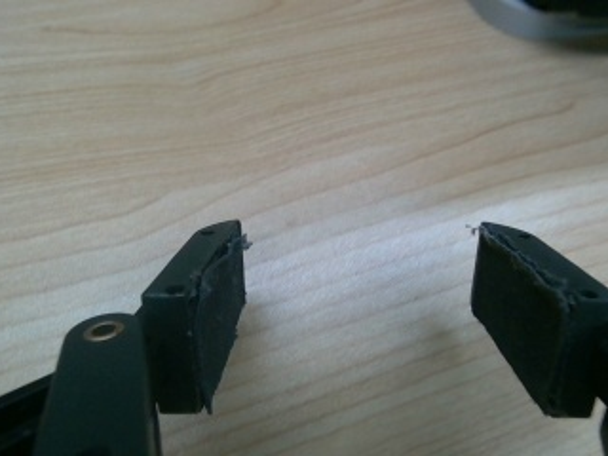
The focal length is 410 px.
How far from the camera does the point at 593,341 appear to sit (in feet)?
0.212

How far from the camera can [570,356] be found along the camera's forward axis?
0.066 meters

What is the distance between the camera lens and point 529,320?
0.246 feet

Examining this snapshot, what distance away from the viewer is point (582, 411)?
0.068 metres

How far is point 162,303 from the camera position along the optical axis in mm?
66

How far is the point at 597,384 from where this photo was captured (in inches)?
2.59
